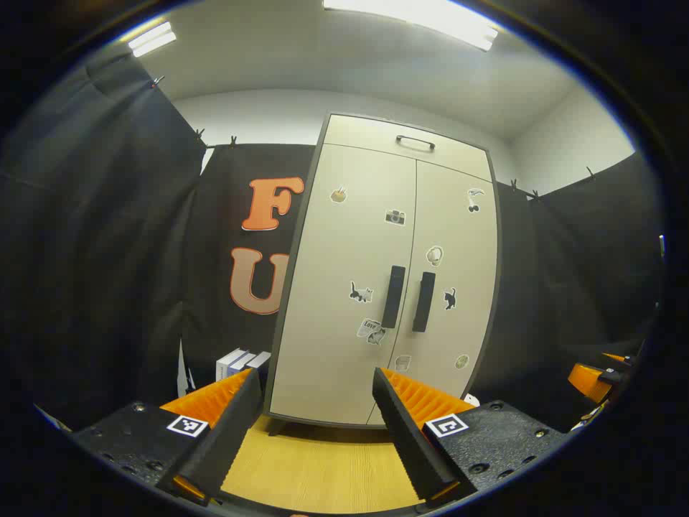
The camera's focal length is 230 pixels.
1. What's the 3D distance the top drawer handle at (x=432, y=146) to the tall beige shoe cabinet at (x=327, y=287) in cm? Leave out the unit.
54.6
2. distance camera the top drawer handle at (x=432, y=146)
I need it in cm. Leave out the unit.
57.2
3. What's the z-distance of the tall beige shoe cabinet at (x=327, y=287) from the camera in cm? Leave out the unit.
49.0
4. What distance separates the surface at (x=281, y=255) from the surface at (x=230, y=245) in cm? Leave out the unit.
26.9
